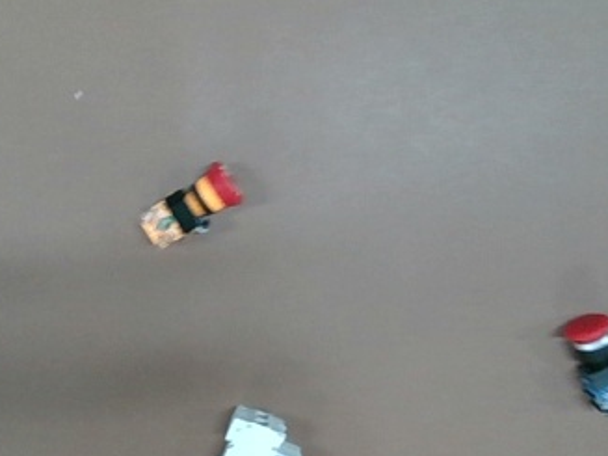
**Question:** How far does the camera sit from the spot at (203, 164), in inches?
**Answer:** around 23 inches

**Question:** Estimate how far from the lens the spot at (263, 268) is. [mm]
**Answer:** around 592 millimeters

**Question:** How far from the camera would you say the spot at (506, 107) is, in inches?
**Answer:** around 23 inches

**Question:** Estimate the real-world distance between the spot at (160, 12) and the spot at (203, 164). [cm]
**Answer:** around 12 centimeters

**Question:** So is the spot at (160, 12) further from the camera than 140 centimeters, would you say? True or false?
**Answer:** false

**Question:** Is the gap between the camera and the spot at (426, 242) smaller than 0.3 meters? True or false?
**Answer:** false

